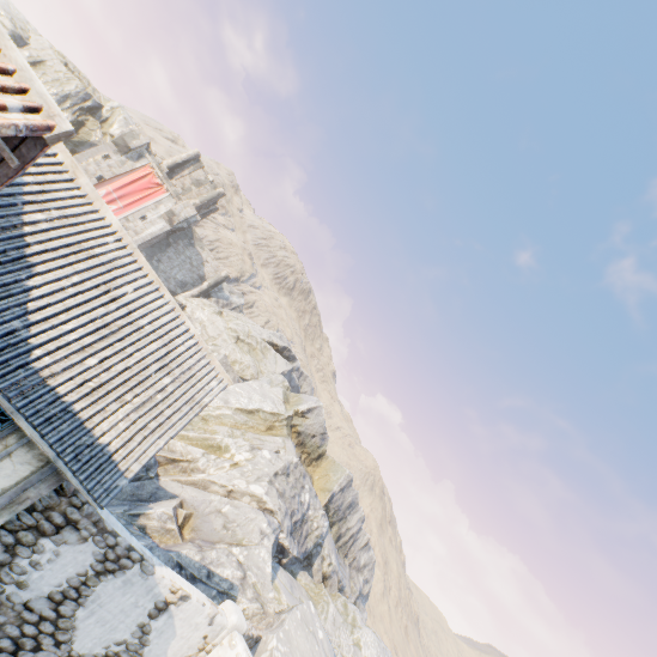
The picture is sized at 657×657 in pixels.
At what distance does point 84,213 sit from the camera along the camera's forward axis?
8.38 metres

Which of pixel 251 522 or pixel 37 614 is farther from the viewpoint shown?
pixel 251 522

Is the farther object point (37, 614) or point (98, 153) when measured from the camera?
point (98, 153)

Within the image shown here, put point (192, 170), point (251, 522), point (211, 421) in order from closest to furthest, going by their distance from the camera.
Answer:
1. point (251, 522)
2. point (211, 421)
3. point (192, 170)

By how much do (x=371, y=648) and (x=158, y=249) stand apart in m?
38.2

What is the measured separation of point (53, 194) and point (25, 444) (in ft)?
16.1

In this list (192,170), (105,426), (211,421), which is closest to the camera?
(105,426)

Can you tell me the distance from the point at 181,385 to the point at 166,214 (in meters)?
34.2

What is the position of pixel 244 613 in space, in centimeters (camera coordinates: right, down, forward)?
(-280, 953, 1271)

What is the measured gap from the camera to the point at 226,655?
924cm

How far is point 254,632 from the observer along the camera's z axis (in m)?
11.1

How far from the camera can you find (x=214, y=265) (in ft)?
141

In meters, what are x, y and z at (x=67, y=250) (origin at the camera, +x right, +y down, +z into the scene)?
(-5.14, -1.52, 7.79)

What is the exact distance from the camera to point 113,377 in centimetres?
756

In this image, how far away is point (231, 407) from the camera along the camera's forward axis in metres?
29.3

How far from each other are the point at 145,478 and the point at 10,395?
1327 centimetres

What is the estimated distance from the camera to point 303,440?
3158cm

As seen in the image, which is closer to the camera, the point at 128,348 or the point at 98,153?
the point at 128,348

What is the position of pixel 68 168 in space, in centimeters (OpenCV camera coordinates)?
(-556, -342, 850)

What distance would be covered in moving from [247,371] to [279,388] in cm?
509

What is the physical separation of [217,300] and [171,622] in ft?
120

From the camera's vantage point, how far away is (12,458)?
21.2 feet

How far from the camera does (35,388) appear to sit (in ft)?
21.2
